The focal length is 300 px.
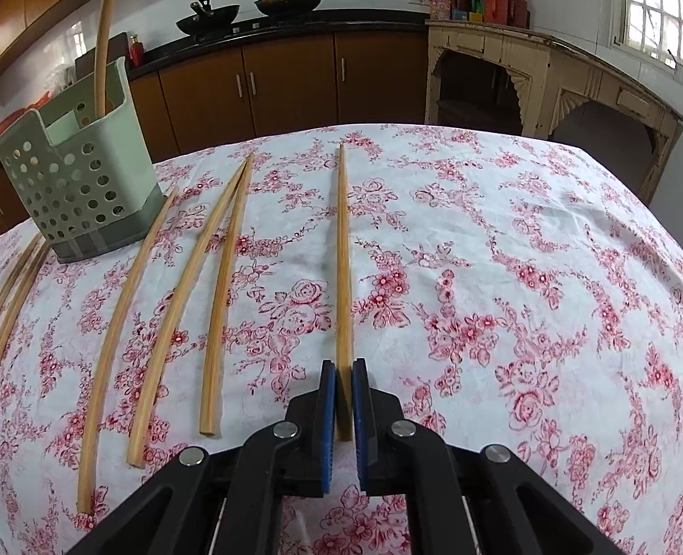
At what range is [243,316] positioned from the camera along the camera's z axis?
15.2cm

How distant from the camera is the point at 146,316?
154mm

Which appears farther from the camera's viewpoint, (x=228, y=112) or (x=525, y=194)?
(x=228, y=112)

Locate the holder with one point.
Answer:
(81, 181)

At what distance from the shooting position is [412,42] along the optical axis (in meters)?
1.00

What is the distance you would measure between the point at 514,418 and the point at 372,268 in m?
0.11

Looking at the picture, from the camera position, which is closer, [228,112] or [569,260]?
[569,260]

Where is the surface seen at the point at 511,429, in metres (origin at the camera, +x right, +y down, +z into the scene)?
(0.074, 0.065, 0.106)

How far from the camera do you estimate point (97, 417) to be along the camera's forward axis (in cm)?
10.8

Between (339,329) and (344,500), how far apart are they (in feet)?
0.26

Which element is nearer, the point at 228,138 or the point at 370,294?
the point at 370,294

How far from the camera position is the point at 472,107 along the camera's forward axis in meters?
0.99

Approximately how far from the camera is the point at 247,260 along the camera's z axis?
7.21 inches

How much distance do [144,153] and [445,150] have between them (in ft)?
0.94

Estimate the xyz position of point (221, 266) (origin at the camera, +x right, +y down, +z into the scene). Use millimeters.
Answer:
(-72, -7, 173)

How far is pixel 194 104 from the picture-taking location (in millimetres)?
1072

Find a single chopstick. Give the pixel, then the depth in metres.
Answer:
[342,250], 0.181 metres

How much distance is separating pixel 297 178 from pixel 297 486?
0.769 ft

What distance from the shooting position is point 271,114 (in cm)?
119.4
